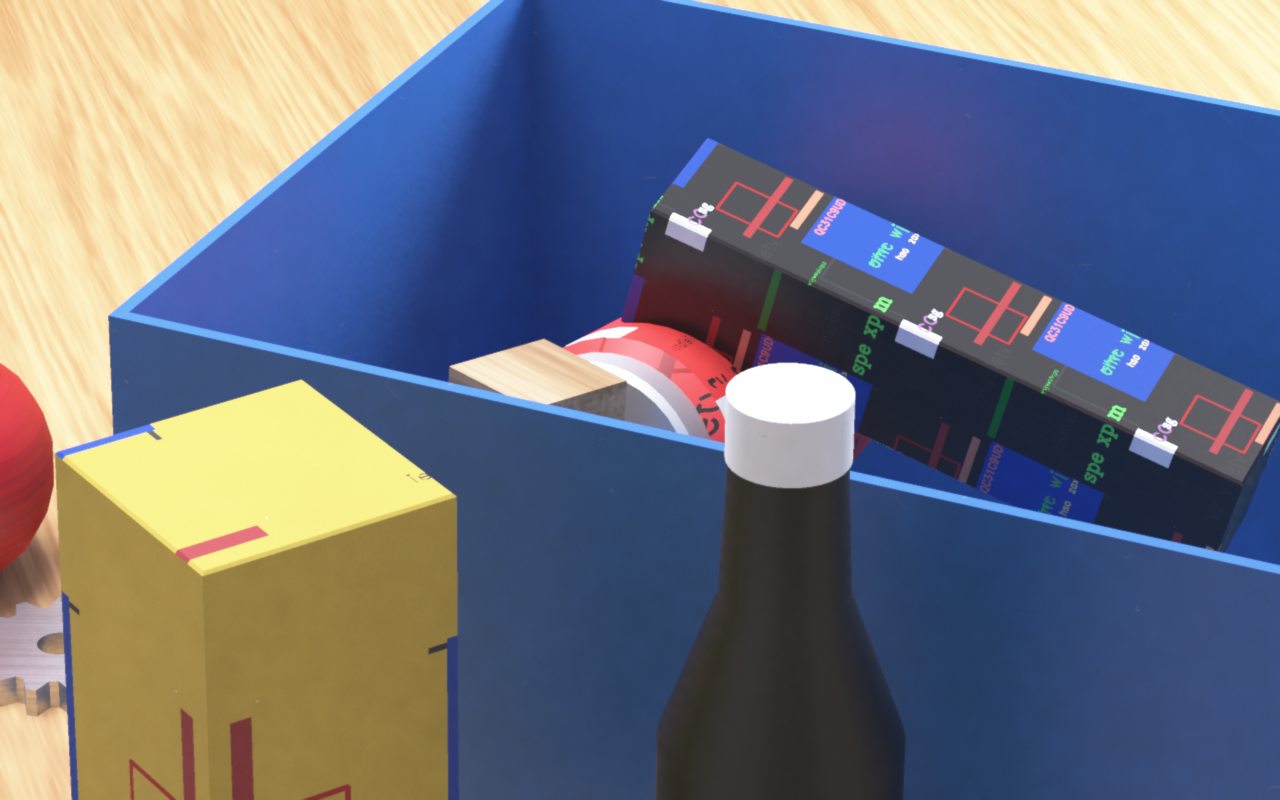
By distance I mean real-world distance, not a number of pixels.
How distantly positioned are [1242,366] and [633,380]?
0.688ft

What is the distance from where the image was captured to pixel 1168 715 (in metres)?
1.264

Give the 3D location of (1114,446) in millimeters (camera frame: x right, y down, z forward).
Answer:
(130, 13, 1393)

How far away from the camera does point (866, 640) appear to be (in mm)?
1210

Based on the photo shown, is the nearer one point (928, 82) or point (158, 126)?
point (928, 82)

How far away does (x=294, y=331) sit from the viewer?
144.8 centimetres

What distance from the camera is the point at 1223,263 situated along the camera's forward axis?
149.8 centimetres

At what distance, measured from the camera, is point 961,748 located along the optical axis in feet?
4.245

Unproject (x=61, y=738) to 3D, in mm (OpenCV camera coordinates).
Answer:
(-169, 99, 1483)

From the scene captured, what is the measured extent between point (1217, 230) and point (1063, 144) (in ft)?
0.171

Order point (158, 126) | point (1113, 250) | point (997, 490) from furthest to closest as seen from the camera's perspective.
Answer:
point (158, 126), point (1113, 250), point (997, 490)

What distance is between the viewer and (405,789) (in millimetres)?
1222

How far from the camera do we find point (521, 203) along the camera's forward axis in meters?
1.582

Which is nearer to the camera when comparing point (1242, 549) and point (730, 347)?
point (730, 347)

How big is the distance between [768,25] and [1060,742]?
12.75 inches

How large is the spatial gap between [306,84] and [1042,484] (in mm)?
556

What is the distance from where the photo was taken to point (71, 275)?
1751mm
